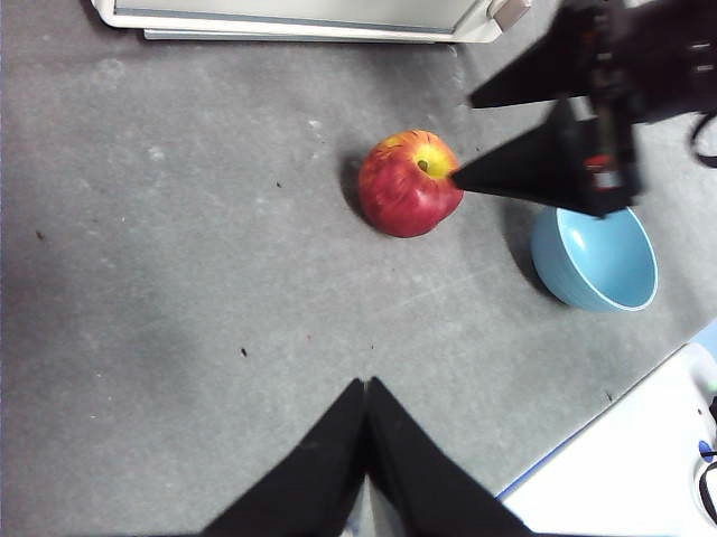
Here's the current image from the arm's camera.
From where the picture was taken, the apple at pixel column 409, row 182 is about 35.3 cm away.
Going straight from the apple at pixel column 409, row 182 to the bowl at pixel column 594, row 261 covers 23.9 cm.
The vector from the spot at pixel column 462, row 99 to the spot at pixel column 173, row 254 has a length of 33.3 cm.
The distance between the lens and the spot at pixel column 173, row 254 is 30.4 cm.
Straight-line distance, the spot at pixel column 334, row 196 to the spot at pixel column 17, row 468: 24.9 cm.
